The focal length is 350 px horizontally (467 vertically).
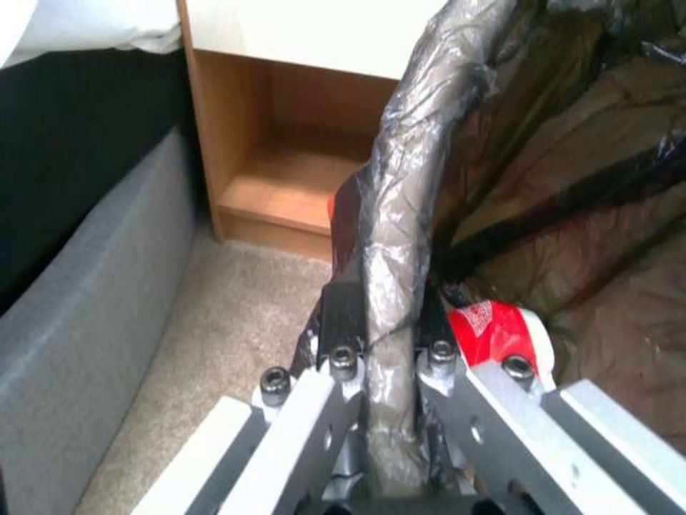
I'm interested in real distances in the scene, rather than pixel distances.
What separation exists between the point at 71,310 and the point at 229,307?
0.254m

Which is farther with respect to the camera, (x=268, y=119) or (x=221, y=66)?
(x=268, y=119)

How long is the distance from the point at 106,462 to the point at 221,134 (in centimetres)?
40.1

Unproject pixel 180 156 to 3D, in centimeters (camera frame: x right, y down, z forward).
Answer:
(-25.4, -12.1, 55.5)

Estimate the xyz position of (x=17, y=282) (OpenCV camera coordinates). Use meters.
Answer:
(-0.298, 0.017, 0.320)

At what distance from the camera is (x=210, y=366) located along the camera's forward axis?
1.718 feet

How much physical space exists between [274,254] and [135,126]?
288mm

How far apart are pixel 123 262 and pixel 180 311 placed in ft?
0.534

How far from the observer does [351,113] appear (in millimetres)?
808

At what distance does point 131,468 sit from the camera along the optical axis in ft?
1.412

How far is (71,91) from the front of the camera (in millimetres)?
355

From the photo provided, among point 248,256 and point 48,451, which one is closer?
point 48,451

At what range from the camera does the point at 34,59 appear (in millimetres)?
317

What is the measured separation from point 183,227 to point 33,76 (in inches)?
10.72

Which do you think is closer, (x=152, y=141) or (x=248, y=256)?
(x=152, y=141)

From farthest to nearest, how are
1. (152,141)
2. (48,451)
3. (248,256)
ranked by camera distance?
1. (248,256)
2. (152,141)
3. (48,451)

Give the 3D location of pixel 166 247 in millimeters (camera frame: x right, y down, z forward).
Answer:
(-261, -12, 522)

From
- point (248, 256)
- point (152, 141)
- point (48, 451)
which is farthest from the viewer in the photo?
point (248, 256)

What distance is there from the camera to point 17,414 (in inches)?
12.08

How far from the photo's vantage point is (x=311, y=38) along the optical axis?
428 millimetres

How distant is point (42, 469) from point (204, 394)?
18.5 cm

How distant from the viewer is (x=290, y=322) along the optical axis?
57.9cm

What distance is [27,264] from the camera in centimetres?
32.8
